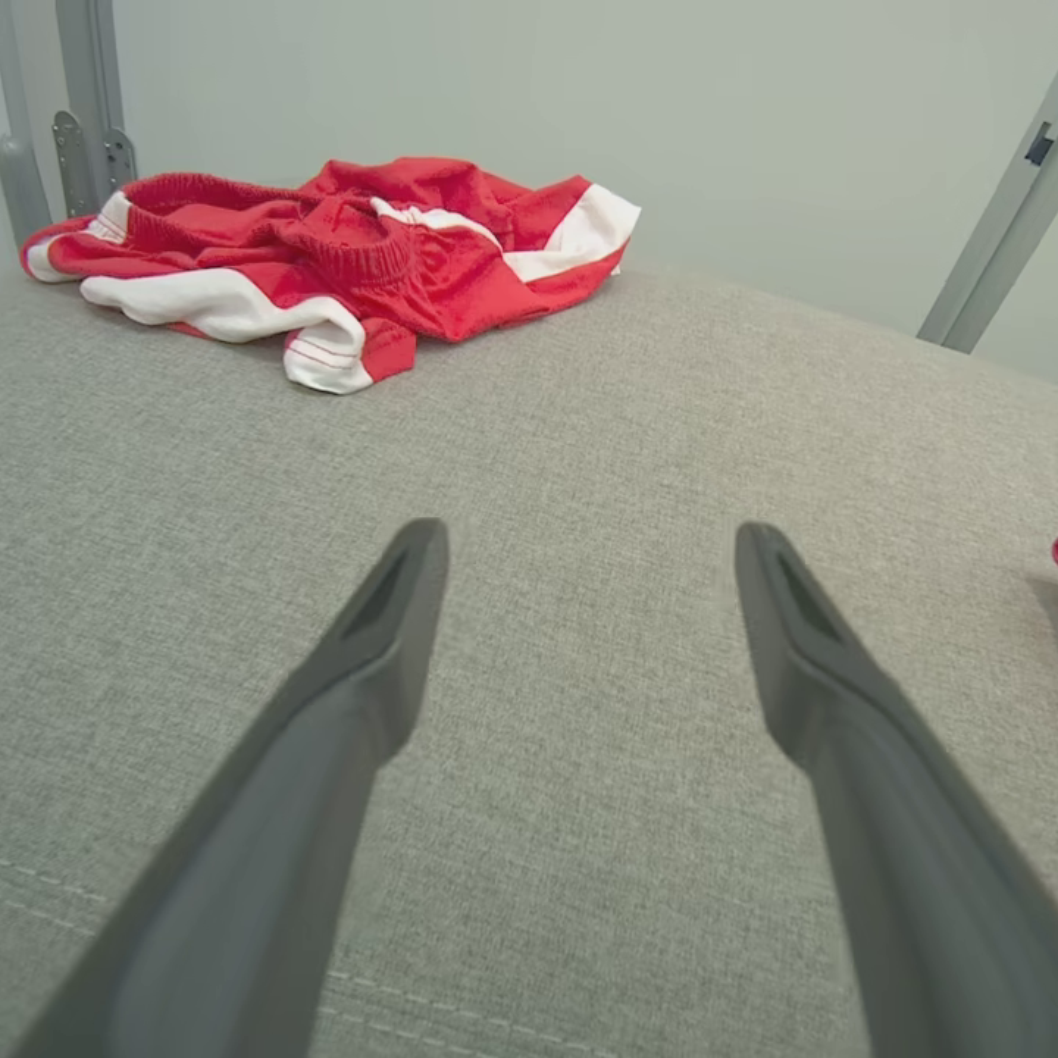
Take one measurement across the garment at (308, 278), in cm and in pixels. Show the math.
Real size ≈ 26.1 cm
Opposite edges: (81, 288), (617, 266)
Size in pixels = √((617 - 81)² + (288 - 266)²) = 536 px
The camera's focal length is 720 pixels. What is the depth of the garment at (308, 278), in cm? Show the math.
Depth = focal length × real size / size in pixels = 720 × 26.1 / 536 = 35.1 cm
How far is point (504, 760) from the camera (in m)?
0.199
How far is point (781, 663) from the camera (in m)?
0.082
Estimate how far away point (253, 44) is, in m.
0.757
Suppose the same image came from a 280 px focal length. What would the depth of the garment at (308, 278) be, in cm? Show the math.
Depth = focal length × real size / size in pixels = 280 × 26.1 / 536 = 13.6 cm
